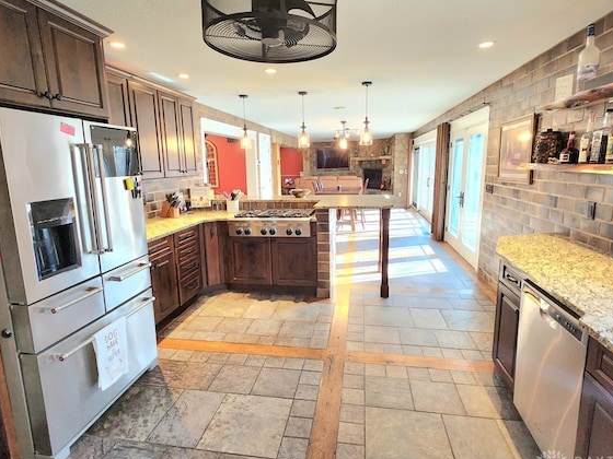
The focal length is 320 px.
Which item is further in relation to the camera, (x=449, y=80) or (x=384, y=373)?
(x=449, y=80)

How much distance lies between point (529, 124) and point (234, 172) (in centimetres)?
596

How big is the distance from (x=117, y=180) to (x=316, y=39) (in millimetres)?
1460

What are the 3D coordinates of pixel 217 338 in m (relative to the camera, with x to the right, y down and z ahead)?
(-0.76, 0.93, 2.82)

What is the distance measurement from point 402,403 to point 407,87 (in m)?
3.26

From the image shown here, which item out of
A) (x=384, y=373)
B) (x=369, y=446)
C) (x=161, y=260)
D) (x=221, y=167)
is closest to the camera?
(x=369, y=446)

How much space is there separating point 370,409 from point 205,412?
3.28 feet

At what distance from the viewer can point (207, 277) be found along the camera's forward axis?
143 inches

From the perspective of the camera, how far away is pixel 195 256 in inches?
135

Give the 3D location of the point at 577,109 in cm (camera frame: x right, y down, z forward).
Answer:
(189, -84, 217)

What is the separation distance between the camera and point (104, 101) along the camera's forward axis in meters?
2.06

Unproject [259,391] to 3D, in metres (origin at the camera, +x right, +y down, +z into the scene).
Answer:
(-0.30, 1.06, 2.16)

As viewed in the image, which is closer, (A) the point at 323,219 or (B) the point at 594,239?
(B) the point at 594,239

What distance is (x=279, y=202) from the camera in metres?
4.00

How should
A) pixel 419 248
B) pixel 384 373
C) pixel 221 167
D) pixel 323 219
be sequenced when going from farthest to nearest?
pixel 221 167, pixel 419 248, pixel 323 219, pixel 384 373

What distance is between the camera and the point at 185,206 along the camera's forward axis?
3.92 metres

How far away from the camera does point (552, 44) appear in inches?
92.0

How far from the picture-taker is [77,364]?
1.75m

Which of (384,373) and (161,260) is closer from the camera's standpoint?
(384,373)

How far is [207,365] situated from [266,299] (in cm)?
120

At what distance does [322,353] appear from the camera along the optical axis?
257 centimetres

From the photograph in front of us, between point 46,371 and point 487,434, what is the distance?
7.50 feet

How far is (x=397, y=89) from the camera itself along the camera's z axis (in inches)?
147
